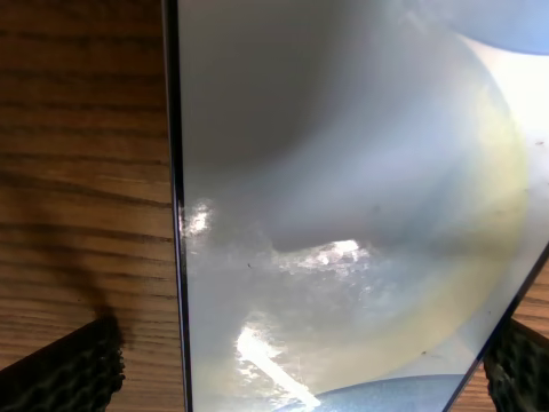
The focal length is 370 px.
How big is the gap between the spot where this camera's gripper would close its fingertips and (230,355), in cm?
1.9

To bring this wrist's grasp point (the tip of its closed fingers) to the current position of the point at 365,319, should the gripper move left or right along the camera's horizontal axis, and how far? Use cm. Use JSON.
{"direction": "right", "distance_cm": 2.1}

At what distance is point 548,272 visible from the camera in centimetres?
8.9

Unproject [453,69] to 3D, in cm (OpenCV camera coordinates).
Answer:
(3.0, -2.3, 6.2)

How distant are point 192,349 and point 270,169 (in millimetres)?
59

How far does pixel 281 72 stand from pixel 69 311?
0.261 feet

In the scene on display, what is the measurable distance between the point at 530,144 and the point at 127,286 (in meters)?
0.093

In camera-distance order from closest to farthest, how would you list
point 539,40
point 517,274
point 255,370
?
point 539,40, point 517,274, point 255,370

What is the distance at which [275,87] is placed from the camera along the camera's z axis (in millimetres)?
64

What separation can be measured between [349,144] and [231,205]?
0.027 m

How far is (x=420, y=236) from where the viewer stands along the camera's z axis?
0.080 m

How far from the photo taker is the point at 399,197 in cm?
7.5

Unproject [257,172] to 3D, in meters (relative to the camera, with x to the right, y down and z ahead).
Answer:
(-0.003, -0.007, 0.073)

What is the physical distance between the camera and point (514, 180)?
0.073 meters

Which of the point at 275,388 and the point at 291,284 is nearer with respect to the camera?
the point at 291,284

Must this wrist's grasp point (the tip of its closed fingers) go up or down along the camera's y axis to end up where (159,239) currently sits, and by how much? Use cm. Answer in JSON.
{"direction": "up", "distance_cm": 2.6}

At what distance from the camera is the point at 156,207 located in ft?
0.258

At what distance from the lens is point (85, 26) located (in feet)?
0.196

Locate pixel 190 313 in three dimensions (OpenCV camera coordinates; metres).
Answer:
(-0.021, 0.027, 0.094)

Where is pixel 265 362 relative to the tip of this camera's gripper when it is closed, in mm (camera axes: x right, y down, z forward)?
(-5, 10, 10)

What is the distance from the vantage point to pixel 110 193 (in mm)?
77

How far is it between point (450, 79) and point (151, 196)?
61 millimetres

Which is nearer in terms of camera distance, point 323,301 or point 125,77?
point 125,77

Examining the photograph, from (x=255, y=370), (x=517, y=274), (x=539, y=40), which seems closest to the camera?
(x=539, y=40)

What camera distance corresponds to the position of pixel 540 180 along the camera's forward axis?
73 millimetres
